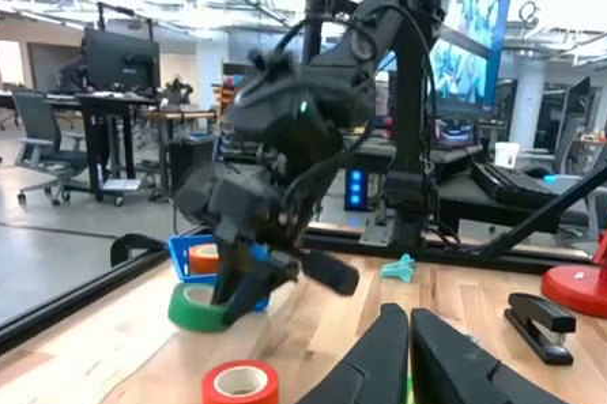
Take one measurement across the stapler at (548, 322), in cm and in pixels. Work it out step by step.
True span ≈ 5.5 cm
Edges: (527, 341), (564, 308)
Apparent span = √((564 − 527)² + (341 − 308)²) = 50 px
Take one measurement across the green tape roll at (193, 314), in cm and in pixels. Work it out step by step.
True span ≈ 5.6 cm
Edges: (169, 307), (225, 307)
Apparent span = 225 − 169 = 56 px
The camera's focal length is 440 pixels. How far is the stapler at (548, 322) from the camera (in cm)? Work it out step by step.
Depth = focal length × true span ÷ apparent span = 440 × 5.5 ÷ 50 = 48.4 cm
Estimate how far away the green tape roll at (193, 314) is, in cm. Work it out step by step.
Depth = focal length × true span ÷ apparent span = 440 × 5.6 ÷ 56 = 44.0 cm
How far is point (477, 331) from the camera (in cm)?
50.2
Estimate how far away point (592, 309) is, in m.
0.564
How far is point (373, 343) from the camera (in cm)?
8.4
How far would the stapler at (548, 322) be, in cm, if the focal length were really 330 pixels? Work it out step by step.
Depth = focal length × true span ÷ apparent span = 330 × 5.5 ÷ 50 = 36.3 cm
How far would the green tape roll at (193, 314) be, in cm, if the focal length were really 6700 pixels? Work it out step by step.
Depth = focal length × true span ÷ apparent span = 6700 × 5.6 ÷ 56 = 670.0 cm
